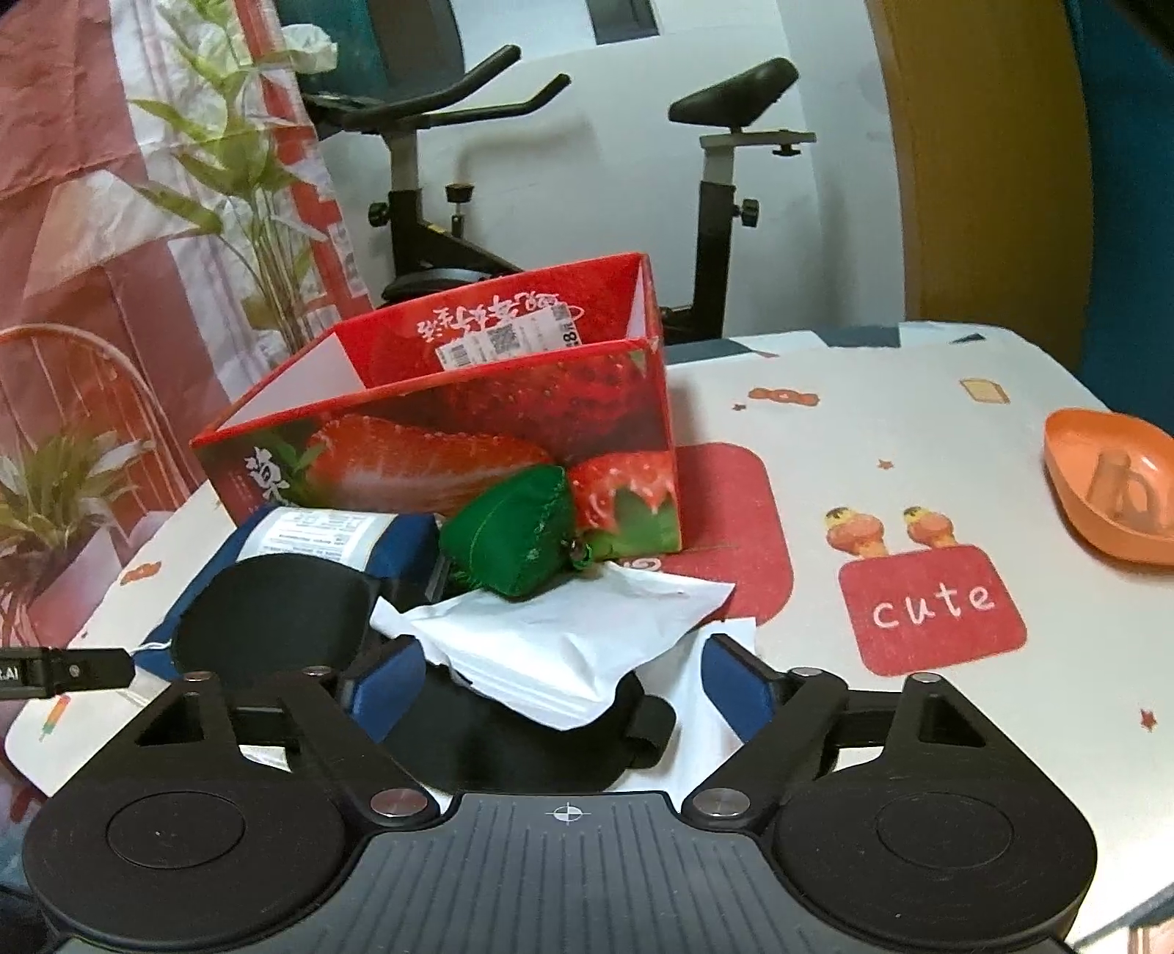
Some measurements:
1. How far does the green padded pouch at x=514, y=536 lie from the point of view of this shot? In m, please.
It's roughly 0.248 meters from the lens.
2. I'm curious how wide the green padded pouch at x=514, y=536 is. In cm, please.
6.5 centimeters wide.
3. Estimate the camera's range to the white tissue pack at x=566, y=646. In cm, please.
Maybe 20.1 centimeters.
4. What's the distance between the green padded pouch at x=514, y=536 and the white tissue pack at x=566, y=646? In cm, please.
My estimate is 6.6 centimeters.
